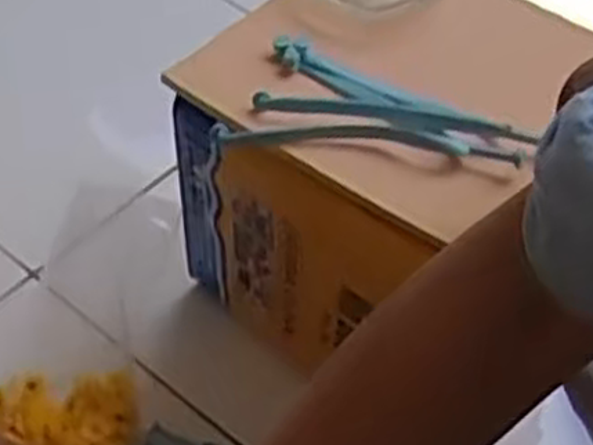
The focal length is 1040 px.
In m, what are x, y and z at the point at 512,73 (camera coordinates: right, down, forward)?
(0.146, -0.100, 0.713)

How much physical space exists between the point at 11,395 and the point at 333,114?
331mm

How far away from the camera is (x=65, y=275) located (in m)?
0.906

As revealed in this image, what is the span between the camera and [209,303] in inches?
34.50

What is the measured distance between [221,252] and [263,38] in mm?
177

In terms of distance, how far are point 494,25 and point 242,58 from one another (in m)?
0.176

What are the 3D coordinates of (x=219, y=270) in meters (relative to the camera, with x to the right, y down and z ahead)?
(-0.062, 0.039, 0.834)

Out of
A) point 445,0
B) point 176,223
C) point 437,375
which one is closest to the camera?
point 437,375

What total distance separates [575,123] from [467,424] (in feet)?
0.378

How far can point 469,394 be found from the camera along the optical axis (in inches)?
14.02

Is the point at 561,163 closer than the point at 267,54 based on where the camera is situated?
Yes

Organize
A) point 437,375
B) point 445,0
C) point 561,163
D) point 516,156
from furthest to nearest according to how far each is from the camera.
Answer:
1. point 445,0
2. point 516,156
3. point 437,375
4. point 561,163

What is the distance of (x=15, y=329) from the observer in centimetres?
85.3

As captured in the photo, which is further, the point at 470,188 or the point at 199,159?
the point at 199,159

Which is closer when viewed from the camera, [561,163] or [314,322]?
[561,163]

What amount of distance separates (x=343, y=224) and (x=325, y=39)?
131mm

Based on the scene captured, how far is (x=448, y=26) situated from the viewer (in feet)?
2.396

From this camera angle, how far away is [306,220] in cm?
70.0

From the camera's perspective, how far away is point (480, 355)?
13.70 inches

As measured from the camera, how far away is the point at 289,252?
72.9 centimetres

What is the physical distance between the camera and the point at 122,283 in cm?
90.7

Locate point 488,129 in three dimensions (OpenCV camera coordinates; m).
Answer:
(0.122, -0.059, 0.669)

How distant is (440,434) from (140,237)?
23.17 inches
